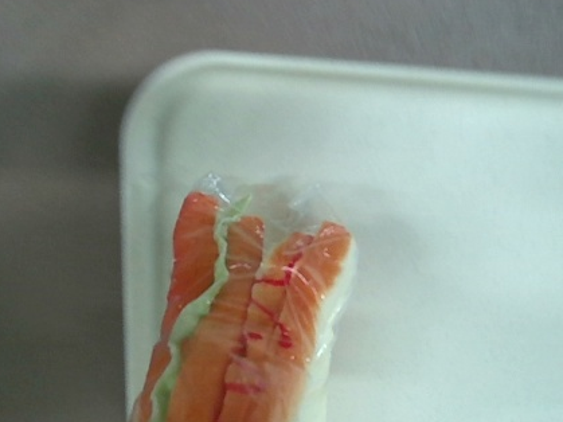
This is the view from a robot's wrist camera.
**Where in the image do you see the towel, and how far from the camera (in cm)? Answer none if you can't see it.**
none

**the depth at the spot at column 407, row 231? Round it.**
~20 centimetres.

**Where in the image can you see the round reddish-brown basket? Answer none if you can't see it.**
none

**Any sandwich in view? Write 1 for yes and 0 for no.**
1

